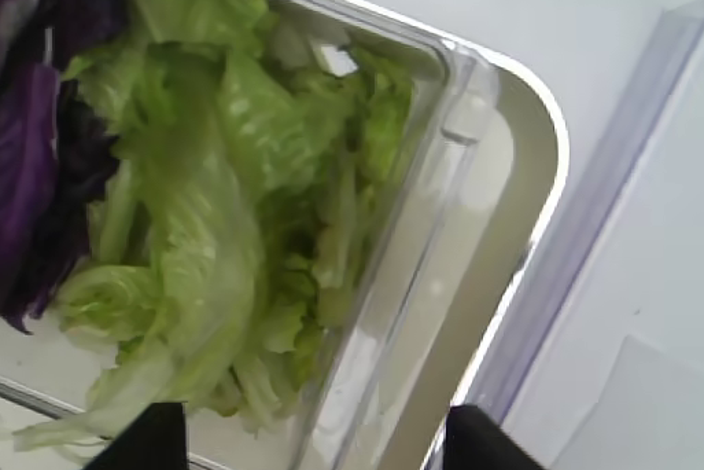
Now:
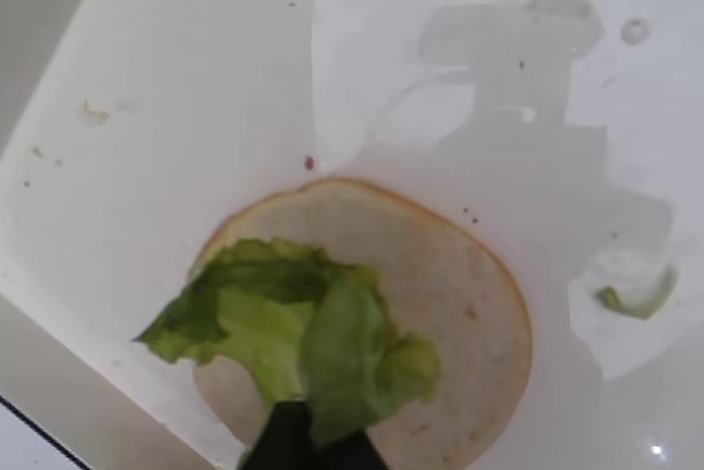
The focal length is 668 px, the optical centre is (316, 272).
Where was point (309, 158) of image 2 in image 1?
out of view
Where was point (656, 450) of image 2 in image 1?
out of view
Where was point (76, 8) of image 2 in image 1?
out of view
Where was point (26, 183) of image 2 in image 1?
out of view
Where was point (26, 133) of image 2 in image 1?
out of view
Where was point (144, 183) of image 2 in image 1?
out of view
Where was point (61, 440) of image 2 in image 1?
out of view
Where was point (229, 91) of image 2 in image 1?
out of view
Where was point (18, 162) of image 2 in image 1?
out of view
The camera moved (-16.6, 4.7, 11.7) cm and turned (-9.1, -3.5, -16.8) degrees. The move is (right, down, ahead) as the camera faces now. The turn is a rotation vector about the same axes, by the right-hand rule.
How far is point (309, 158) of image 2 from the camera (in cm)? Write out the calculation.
Match in image 1: out of view, so can't triangulate
Depth by eye ≈ 17.8 cm
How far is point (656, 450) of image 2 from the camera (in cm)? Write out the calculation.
Match in image 1: out of view, so can't triangulate
Depth by eye ≈ 17.8 cm
